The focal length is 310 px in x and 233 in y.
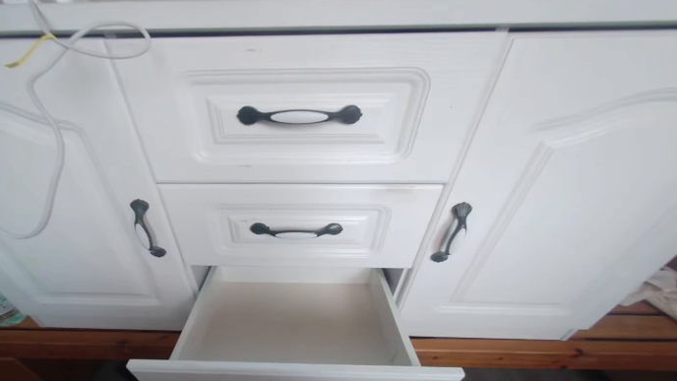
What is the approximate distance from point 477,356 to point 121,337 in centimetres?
83.6

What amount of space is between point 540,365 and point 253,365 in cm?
79.0

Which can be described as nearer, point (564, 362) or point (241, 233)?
point (241, 233)

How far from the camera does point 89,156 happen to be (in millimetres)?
377

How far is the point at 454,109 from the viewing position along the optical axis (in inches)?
15.75

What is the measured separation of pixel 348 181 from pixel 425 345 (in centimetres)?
55.9

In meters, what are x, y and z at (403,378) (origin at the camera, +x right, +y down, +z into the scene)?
(0.080, 0.294, 0.327)

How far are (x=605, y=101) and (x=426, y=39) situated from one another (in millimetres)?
221

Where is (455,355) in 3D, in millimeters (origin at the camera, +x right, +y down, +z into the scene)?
(271, 500, 664)

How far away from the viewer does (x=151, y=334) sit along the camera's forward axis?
57.0cm

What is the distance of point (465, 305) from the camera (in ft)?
1.958

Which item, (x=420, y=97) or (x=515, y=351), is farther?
(x=515, y=351)

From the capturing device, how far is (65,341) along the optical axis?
0.557 meters

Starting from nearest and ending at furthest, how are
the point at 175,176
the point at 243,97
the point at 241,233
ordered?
the point at 243,97, the point at 175,176, the point at 241,233

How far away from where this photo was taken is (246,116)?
36.4cm

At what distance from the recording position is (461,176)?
450 millimetres

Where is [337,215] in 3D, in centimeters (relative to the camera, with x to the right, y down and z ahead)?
(-0.2, 5.1, 46.5)

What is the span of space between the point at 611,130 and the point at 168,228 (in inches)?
23.64

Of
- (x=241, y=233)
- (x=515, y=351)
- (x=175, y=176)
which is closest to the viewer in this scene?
(x=175, y=176)

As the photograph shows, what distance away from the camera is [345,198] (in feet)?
1.470

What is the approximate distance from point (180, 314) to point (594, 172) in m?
0.760

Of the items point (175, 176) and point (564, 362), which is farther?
point (564, 362)

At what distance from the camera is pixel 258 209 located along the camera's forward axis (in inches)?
17.30
